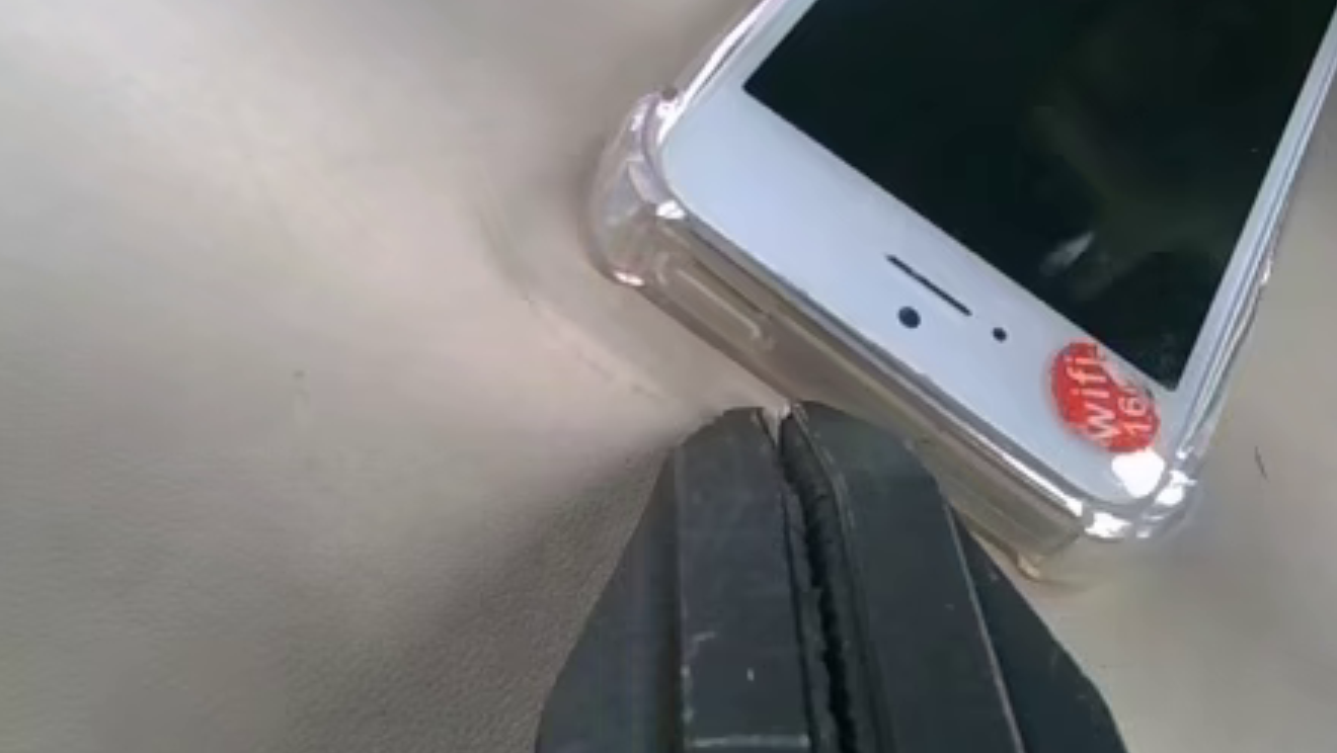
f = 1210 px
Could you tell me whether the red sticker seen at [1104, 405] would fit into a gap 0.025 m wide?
Yes.
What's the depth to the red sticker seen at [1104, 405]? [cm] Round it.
Approx. 11 cm.
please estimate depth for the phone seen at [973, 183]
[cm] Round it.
Approx. 12 cm.
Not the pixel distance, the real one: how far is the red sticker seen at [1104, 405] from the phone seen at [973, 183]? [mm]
Approx. 25 mm.
